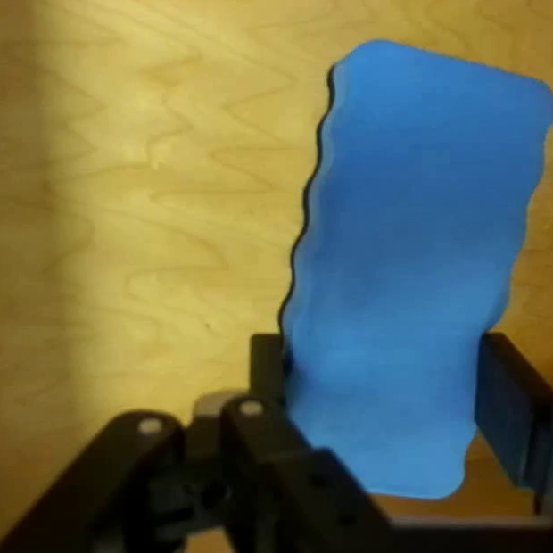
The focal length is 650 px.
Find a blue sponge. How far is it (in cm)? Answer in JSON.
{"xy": [439, 119], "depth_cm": 15.1}
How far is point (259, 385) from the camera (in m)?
0.137
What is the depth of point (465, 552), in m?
0.090
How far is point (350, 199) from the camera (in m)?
0.152
